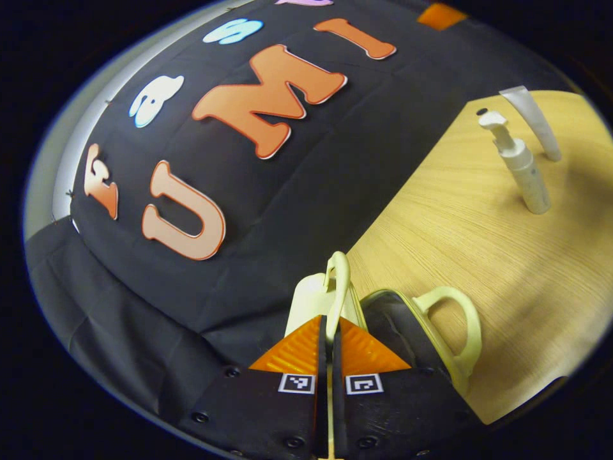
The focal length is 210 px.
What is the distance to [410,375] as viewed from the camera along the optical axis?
0.176ft

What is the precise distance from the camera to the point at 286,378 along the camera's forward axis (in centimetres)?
6.0

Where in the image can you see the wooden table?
[495, 255]

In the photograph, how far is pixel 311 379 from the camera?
60mm

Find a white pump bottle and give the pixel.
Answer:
(524,172)

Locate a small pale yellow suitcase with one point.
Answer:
(310, 301)

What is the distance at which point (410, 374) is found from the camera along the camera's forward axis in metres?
0.054

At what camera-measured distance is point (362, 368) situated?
0.070 m

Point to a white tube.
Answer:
(536, 122)
